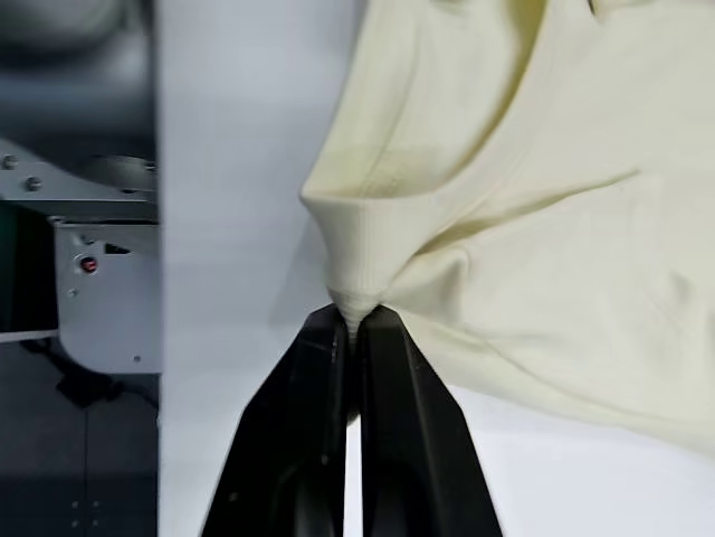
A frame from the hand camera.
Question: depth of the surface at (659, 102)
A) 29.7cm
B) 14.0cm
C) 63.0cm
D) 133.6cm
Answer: B

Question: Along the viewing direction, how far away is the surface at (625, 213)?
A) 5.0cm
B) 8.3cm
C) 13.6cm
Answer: C

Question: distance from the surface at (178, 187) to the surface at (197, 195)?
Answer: 0.7cm

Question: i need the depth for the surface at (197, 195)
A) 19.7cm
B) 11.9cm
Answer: B

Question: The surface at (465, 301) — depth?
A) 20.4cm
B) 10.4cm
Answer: B

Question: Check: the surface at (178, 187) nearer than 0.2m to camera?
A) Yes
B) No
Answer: A

